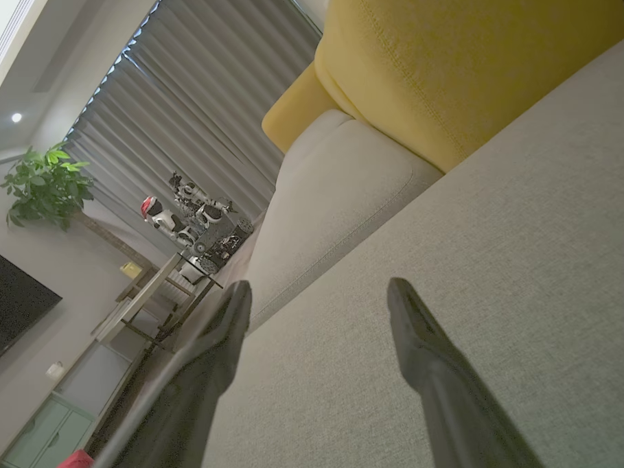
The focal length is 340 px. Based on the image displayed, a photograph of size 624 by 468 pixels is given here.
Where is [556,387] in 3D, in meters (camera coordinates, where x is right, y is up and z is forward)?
(0.124, -0.077, 0.161)

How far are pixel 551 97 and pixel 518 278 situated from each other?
0.960 ft

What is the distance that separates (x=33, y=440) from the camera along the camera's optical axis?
171.5cm

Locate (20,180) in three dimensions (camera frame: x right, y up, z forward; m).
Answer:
(-2.556, 0.474, 2.958)

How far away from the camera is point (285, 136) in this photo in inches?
115.32

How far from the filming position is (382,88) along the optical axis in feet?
1.94

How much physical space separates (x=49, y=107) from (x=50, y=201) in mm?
1217

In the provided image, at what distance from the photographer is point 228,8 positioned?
10.947 ft

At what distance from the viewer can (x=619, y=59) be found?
1.121 feet

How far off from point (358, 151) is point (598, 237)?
77.2 cm

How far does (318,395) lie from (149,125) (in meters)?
4.06

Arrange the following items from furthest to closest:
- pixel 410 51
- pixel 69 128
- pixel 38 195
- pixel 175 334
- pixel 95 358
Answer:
1. pixel 69 128
2. pixel 38 195
3. pixel 175 334
4. pixel 95 358
5. pixel 410 51

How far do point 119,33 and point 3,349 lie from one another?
2969 millimetres

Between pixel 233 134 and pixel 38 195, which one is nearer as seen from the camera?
pixel 38 195

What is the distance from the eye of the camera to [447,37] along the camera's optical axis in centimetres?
46.3

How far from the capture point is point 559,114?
1.113ft

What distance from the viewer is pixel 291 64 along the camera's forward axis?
3500 mm

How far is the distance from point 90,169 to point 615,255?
4.64 metres

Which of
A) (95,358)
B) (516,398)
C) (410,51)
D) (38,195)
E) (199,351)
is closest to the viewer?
(199,351)

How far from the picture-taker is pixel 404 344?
8.3 centimetres

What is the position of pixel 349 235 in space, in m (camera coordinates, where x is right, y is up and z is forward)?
(0.071, -0.004, 0.635)
